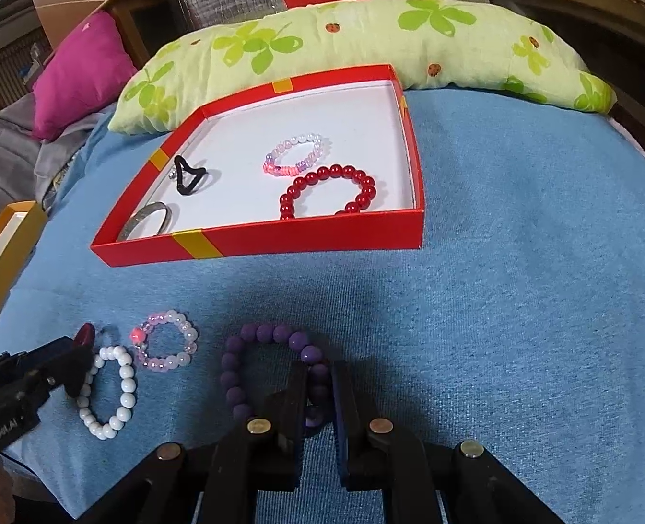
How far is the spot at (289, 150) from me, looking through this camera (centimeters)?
approximately 24.6 cm
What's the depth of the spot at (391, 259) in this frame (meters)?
approximately 0.159 m
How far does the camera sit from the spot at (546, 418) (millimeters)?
approximately 88 mm
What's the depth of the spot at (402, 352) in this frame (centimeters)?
approximately 12.6 cm
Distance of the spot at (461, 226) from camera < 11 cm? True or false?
false
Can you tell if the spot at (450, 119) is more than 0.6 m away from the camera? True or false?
false
